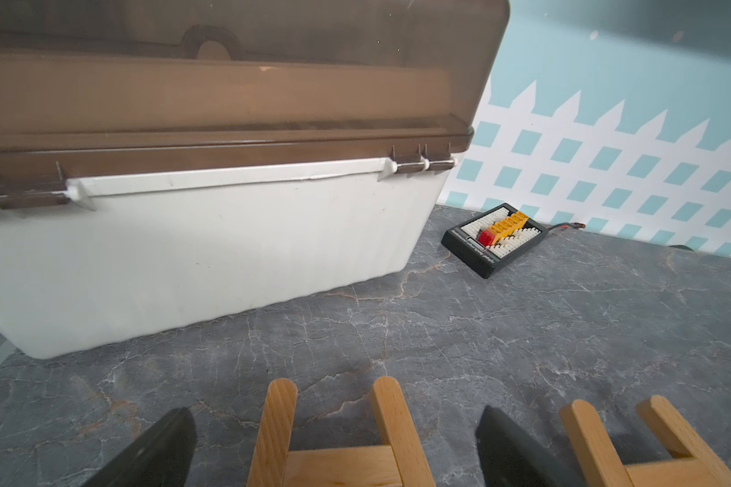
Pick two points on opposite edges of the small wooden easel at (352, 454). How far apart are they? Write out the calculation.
Physical size ≈ 9.4 cm
Edges: (253, 454), (424, 454)
Size in the image = 424 - 253 = 171 px
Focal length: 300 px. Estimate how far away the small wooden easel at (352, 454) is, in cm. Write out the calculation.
Distance = focal length × physical size / size in the image = 300 × 9.4 / 171 = 16.5 cm
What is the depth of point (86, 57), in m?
0.117
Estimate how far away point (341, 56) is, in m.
0.152
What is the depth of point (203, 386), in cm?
20.5
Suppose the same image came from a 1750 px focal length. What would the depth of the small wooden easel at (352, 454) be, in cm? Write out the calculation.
Distance = focal length × physical size / size in the image = 1750 × 9.4 / 171 = 96.2 cm
